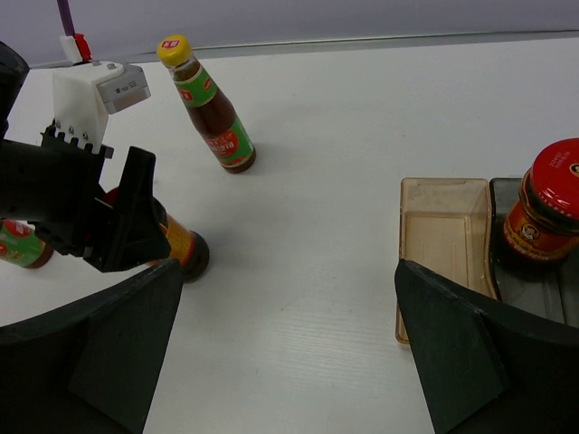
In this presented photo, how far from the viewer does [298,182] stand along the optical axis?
0.460m

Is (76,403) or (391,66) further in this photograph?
(391,66)

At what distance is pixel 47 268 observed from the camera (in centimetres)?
49.5

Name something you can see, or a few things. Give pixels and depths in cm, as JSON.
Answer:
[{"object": "tray", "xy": [443, 253], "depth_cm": 37.5}]

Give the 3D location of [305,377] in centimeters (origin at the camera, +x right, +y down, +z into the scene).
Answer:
(1.9, 16.1, 35.3)

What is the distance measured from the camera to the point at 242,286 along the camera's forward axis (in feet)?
1.356

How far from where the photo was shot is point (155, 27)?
0.645m

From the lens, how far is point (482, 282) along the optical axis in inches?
13.00

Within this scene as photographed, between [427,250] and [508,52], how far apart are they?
0.310 meters

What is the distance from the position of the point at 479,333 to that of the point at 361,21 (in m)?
0.576

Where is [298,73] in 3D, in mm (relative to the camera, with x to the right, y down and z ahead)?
(18, -221, 552)

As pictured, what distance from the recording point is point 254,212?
45.6 cm

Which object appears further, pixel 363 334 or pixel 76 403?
pixel 363 334

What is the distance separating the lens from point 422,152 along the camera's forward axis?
43.8cm

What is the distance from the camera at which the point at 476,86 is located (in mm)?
462

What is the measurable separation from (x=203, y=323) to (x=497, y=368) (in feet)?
1.208

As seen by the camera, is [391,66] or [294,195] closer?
[294,195]

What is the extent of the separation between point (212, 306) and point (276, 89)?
0.338 meters
